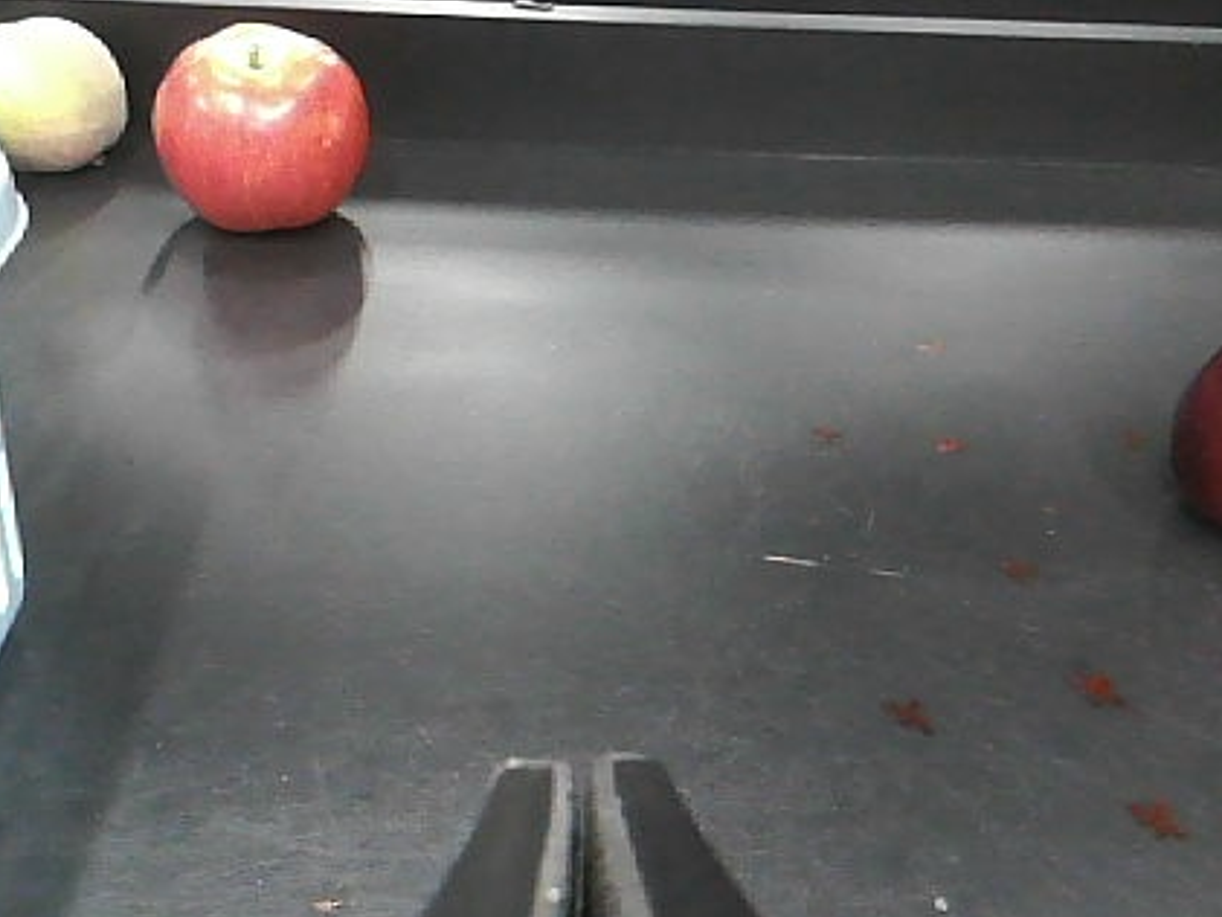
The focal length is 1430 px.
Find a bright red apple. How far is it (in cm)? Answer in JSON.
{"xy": [262, 111], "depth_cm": 65.3}
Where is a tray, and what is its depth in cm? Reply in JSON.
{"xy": [663, 422], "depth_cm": 58.4}
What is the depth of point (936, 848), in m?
0.408
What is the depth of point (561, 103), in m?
0.791
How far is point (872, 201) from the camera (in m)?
0.760
